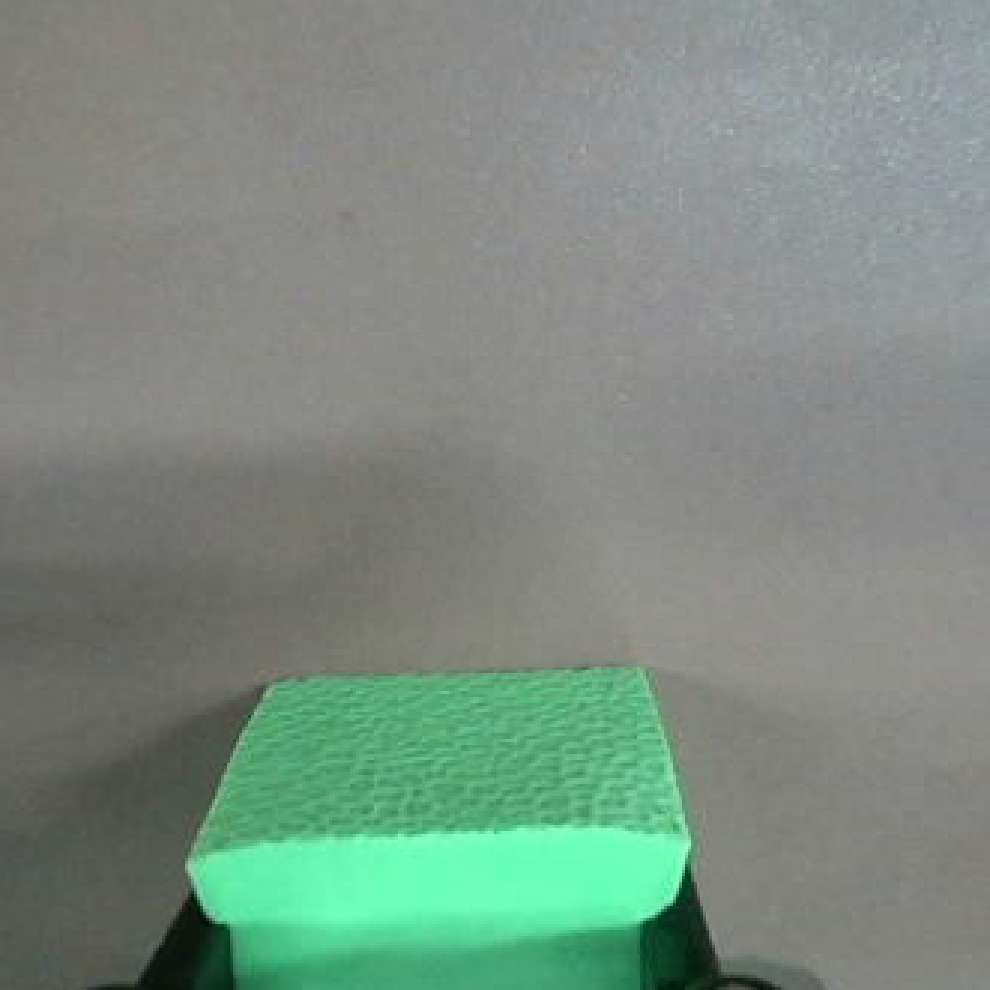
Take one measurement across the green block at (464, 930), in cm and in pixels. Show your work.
True size ≈ 4.7 cm
Edges: (234, 930), (638, 930)
Size in pixels = 638 - 234 = 404 px
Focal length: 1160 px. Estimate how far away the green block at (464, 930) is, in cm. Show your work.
Distance = focal length * true size / size in pixels = 1160 * 4.7 / 404 = 13.5 cm
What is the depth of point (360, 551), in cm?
18.7
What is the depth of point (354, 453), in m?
0.185
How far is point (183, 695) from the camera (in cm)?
19.0
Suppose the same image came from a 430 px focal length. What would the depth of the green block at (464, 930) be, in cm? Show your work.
Distance = focal length * true size / size in pixels = 430 * 4.7 / 404 = 5.0 cm
